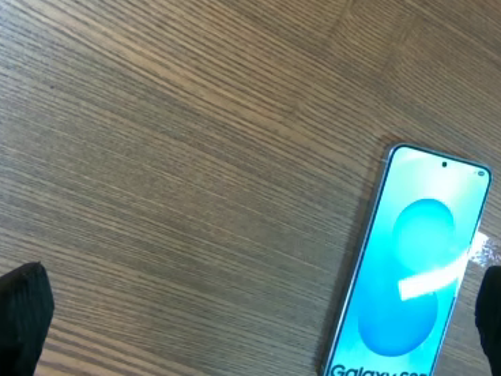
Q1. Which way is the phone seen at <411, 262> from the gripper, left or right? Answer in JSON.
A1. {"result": "right"}

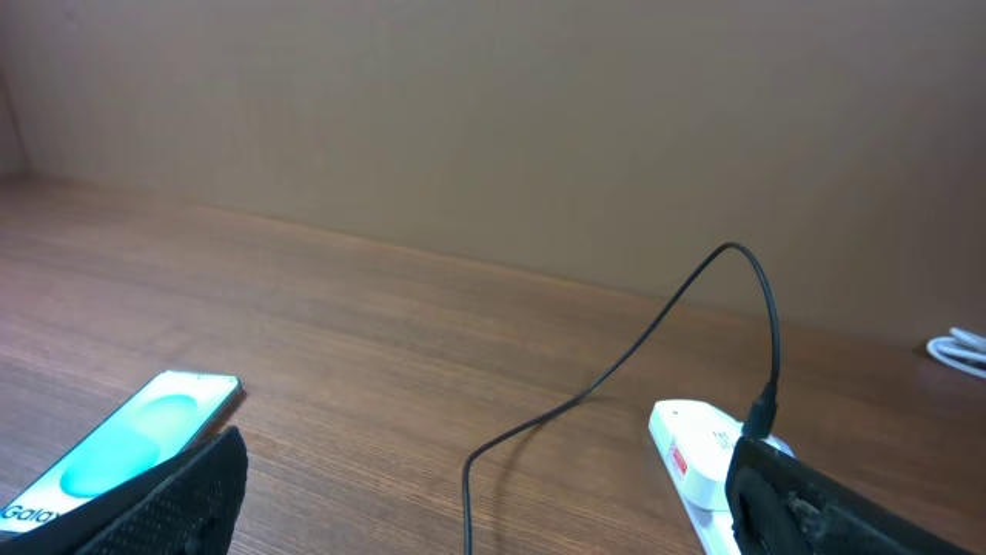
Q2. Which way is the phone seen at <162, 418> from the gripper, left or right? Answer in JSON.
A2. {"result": "left"}

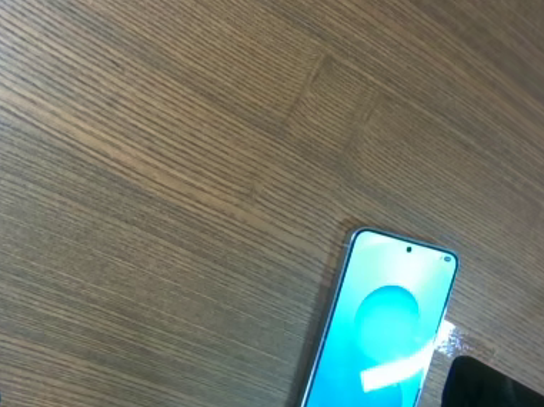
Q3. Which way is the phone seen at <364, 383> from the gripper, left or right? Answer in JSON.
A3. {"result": "right"}

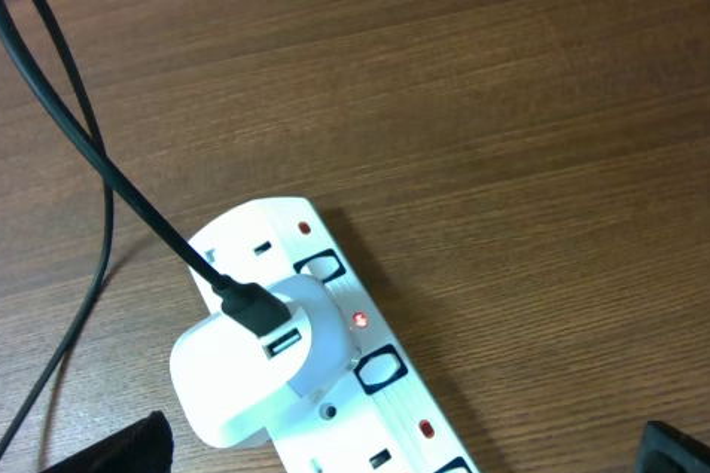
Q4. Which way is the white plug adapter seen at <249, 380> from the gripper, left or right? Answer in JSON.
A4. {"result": "left"}

